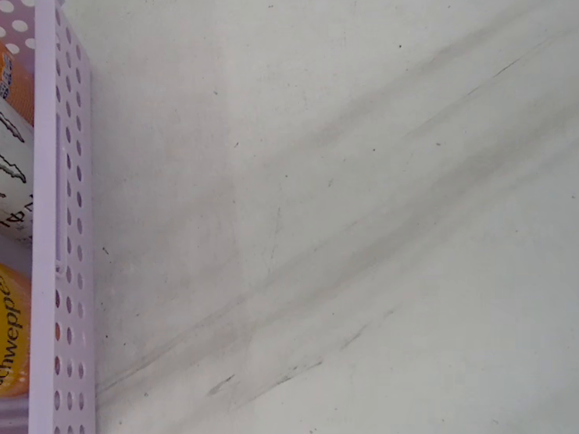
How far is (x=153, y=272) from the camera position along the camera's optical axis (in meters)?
0.289

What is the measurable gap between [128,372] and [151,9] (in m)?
0.218

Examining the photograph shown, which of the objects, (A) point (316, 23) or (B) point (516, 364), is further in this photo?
(A) point (316, 23)

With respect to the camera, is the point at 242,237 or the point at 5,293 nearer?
the point at 5,293

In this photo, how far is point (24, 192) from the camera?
246mm

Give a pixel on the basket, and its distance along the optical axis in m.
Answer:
[66,253], 0.230 m

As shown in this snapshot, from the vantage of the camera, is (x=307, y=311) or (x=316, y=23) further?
(x=316, y=23)

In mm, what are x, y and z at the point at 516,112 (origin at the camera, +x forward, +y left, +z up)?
(309, -114, 49)

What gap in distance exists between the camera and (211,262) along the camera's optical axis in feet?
0.949

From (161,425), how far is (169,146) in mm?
151

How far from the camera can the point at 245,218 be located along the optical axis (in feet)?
0.971

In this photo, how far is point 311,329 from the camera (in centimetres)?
27.6

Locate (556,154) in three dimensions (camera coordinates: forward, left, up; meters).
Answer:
(0.301, -0.131, 0.027)

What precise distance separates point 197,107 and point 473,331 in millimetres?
191

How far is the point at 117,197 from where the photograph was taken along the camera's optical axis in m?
0.305

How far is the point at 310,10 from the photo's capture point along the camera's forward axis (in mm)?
336

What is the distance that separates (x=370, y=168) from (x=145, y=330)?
149 mm

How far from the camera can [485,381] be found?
26.6cm
